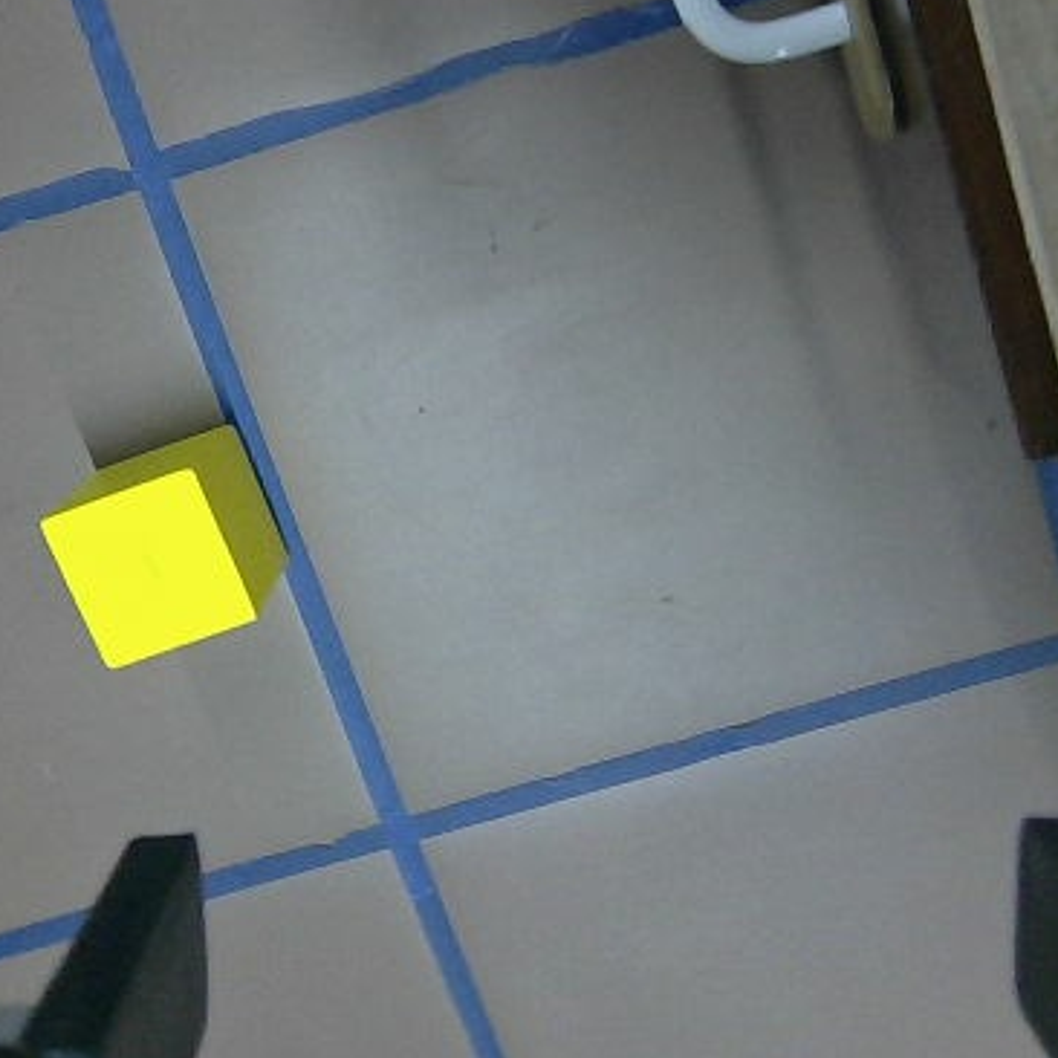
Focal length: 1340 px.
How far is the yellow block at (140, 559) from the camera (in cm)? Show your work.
True size ≈ 6.4 cm
Edges: (67, 589), (268, 509)
Size in pixels = √((268 - 67)² + (589 - 509)²) = 216 px
Distance = focal length × true size / size in pixels = 1340 × 6.4 / 216 = 39.7 cm
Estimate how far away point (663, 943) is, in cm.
46.5
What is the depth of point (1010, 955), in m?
0.465
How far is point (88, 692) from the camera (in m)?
0.446
